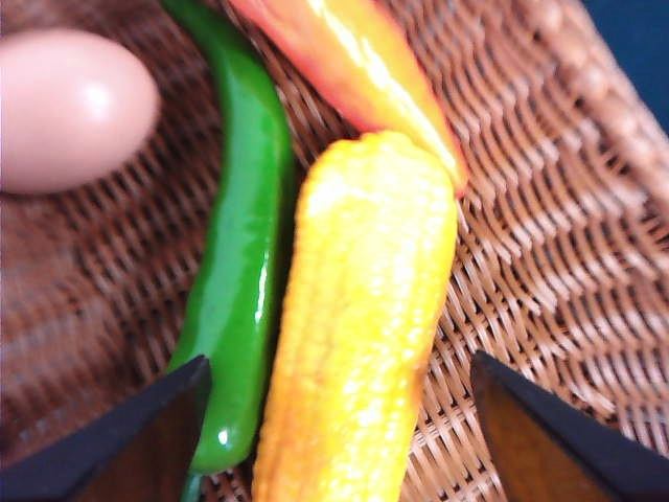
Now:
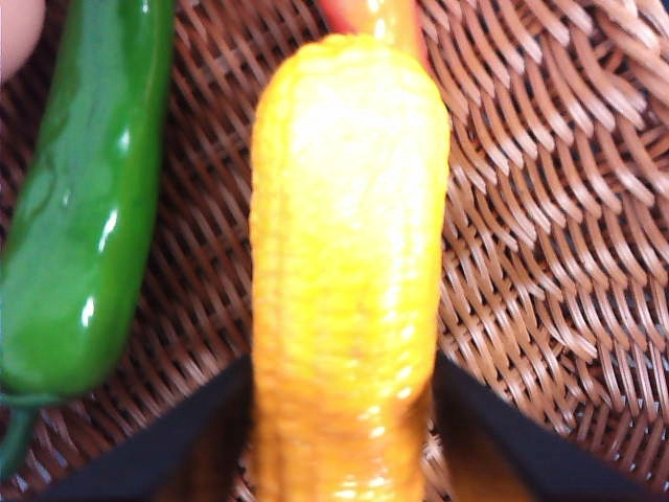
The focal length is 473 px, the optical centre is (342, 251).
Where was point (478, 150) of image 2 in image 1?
[503, 227]
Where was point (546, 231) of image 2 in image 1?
[564, 298]
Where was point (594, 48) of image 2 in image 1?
[600, 150]
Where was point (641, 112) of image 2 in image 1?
[641, 202]
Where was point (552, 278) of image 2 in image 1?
[570, 340]
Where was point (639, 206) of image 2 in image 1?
[643, 279]
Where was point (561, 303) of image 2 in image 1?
[580, 363]
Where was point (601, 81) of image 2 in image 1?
[607, 176]
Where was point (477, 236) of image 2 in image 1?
[502, 301]
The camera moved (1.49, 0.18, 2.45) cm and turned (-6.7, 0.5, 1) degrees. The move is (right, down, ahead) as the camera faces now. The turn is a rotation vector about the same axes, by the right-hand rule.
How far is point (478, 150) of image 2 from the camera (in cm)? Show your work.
In image 1: (503, 227)
Lens distortion: small
With the camera's turn undone = (503, 227) rotated by (6.7, -0.5, -1) degrees = (500, 168)
Shift in x = 500 - 478 = 22 px
Pixels from centre = 500 - 342 = 158 px
Depth = (focal length × move right - pixels from centre × move ahead) / shift = (473 × 1.49 - 158 × 2.45) / 22 = (704.77 - 387.1) / 22 = 317.67 / 22 = 14.4 cm
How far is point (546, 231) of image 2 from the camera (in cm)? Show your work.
In image 1: (564, 298)
Lens distortion: small
With the camera's turn undone = (564, 298) rotated by (6.7, -0.5, -1) degrees = (558, 239)
Shift in x = 558 - 546 = 12 px
Pixels from centre = 558 - 342 = 216 px
Depth = (focal length × move right - pixels from centre × move ahead) / shift = (473 × 1.49 - 216 × 2.45) / 12 = (704.77 - 529.2) / 12 = 175.57 / 12 = 14.6 cm
